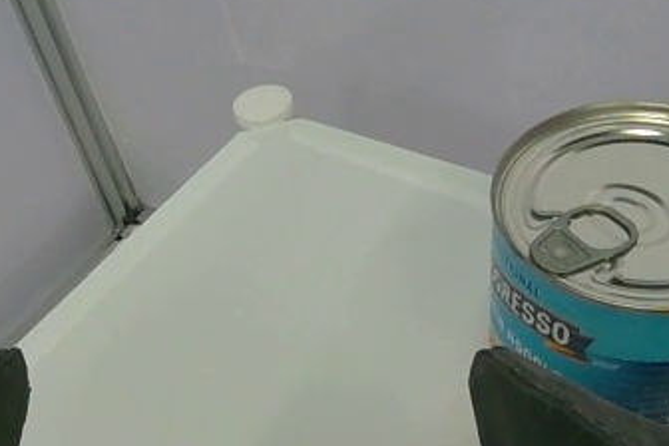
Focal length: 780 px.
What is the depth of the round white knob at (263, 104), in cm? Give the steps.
Physical size ≈ 3.5 cm
Edge pixels: (233, 113), (290, 97)
Size in pixels = √((290 − 233)² + (113 − 97)²) = 59 px
Depth = focal length × physical size / size in pixels = 780 × 3.5 / 59 = 46.3 cm
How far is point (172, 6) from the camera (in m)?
0.654
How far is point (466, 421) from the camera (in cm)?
31.1
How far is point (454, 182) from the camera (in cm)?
39.3
